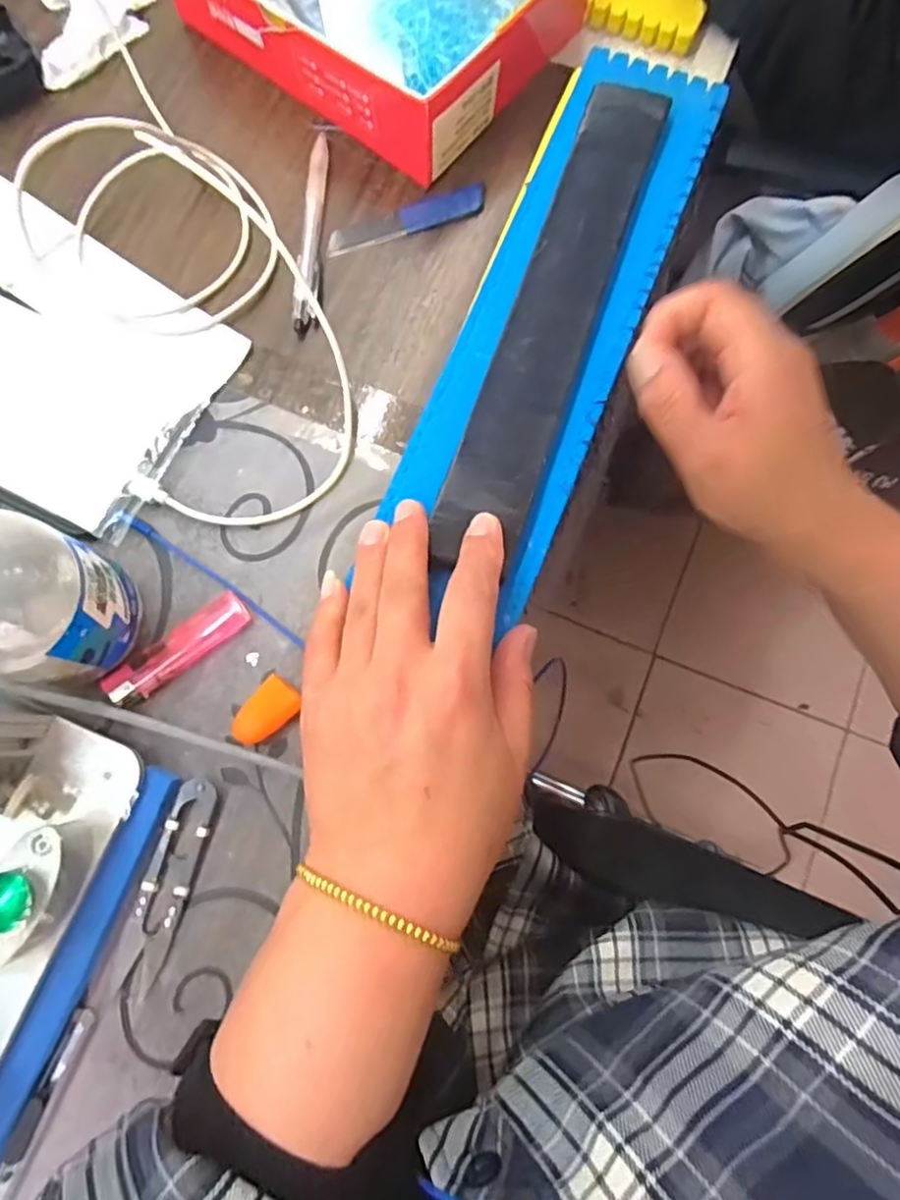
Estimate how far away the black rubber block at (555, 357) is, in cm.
32.3
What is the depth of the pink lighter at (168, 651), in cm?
33.8
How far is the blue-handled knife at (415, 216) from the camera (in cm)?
39.9
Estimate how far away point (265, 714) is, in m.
0.326
